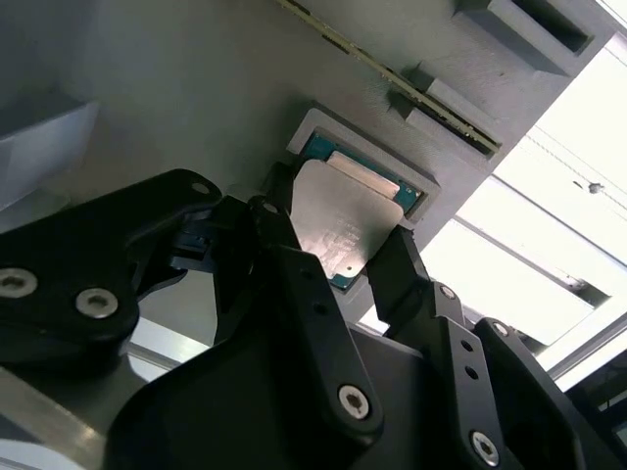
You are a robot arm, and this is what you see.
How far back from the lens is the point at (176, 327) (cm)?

19.7

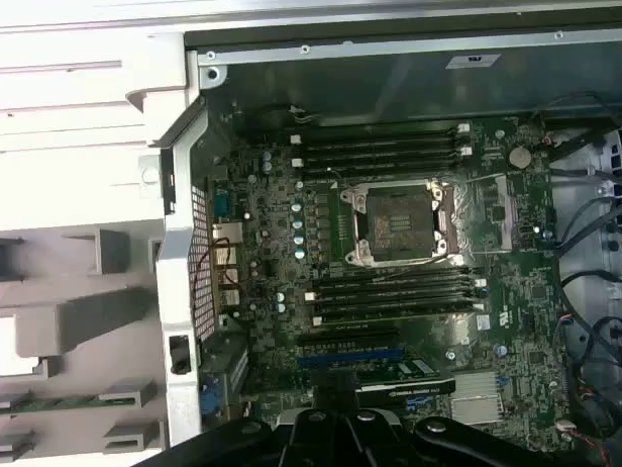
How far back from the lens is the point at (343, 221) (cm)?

36.0

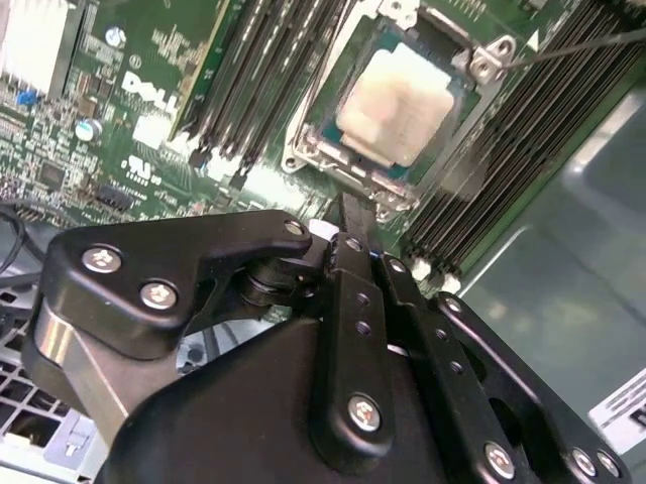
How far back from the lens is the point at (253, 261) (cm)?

10.7

